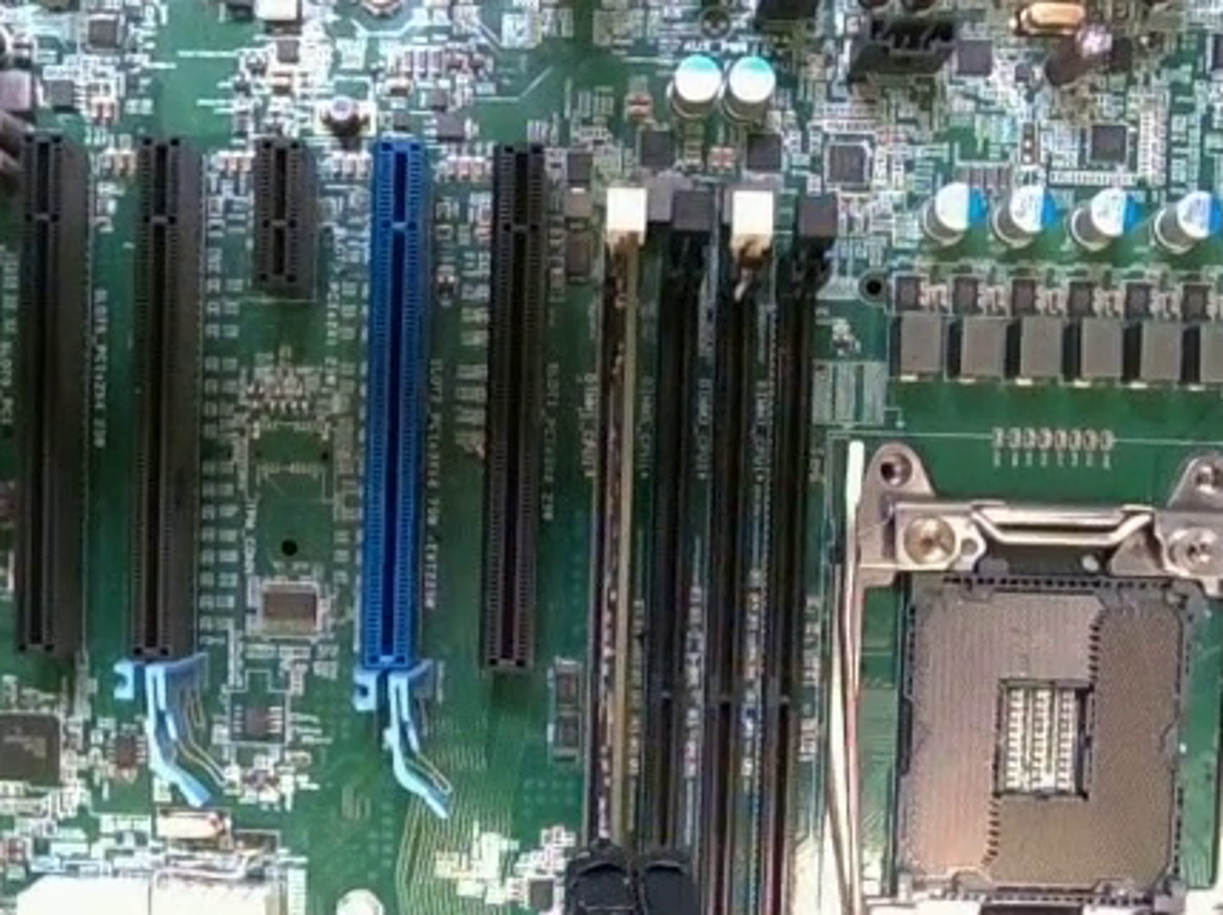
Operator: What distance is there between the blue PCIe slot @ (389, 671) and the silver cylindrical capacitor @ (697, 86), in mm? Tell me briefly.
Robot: Approximately 111 mm.
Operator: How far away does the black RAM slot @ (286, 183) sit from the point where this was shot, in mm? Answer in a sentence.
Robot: I'd estimate 190 mm.
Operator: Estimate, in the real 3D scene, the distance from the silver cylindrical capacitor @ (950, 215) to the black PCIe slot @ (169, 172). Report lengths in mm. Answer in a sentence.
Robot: It's about 132 mm.
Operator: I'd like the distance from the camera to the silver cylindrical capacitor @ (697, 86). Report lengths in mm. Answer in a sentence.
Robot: I'd estimate 188 mm.
